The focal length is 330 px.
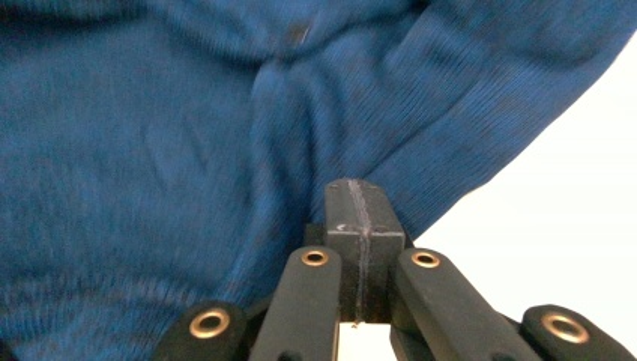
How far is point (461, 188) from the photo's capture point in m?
0.11

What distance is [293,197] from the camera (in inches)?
4.78

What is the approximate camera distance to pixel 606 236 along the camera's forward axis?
0.406 feet

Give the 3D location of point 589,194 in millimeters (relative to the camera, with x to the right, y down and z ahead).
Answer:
(109, 6, 130)

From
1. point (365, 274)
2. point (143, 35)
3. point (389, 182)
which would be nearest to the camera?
point (365, 274)

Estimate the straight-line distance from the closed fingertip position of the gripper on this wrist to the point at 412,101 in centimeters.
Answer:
5.2

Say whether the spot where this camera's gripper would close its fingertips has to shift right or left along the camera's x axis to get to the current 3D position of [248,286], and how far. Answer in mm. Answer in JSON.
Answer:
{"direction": "left", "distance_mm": 31}

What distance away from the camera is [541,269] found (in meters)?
0.12

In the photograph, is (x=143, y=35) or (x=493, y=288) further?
(x=143, y=35)

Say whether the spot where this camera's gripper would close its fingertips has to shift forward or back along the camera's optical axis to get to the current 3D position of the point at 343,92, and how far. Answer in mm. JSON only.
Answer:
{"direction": "forward", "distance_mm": 27}

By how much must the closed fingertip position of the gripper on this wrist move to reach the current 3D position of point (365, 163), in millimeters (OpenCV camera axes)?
(9, -13, 12)

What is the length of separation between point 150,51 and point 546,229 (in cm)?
20.0

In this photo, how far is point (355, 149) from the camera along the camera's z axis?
0.416 ft

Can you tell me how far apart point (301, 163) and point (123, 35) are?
0.13 meters

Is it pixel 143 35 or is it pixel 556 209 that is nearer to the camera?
pixel 556 209

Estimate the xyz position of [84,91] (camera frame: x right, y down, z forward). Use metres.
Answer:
(-0.118, -0.045, 0.164)

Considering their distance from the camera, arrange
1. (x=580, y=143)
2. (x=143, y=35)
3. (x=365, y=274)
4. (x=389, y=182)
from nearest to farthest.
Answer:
(x=365, y=274)
(x=389, y=182)
(x=580, y=143)
(x=143, y=35)

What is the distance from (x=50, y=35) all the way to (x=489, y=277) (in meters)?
0.24

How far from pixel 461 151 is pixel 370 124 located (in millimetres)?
36

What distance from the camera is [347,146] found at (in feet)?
0.42

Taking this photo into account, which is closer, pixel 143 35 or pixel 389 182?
pixel 389 182

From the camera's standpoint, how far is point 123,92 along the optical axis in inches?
6.44

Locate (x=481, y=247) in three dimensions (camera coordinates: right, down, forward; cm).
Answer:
(6.3, 2.6, 12.4)

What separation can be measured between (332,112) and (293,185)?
3.6cm

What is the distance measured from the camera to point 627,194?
129 millimetres

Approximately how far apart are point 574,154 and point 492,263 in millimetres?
62

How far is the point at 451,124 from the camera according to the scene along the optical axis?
0.12 meters
